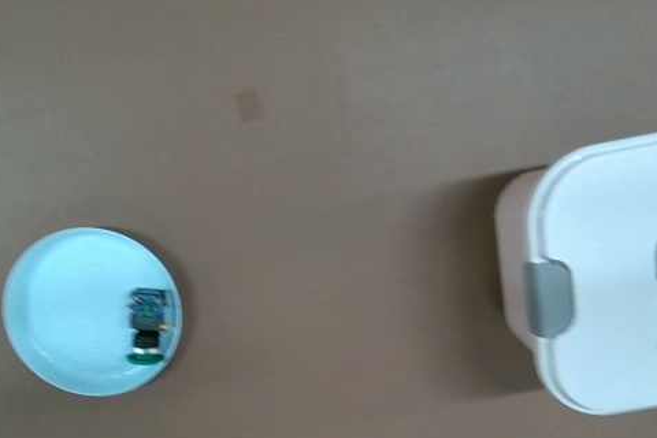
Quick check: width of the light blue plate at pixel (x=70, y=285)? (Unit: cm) 18.8
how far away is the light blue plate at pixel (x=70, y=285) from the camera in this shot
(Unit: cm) 57.4
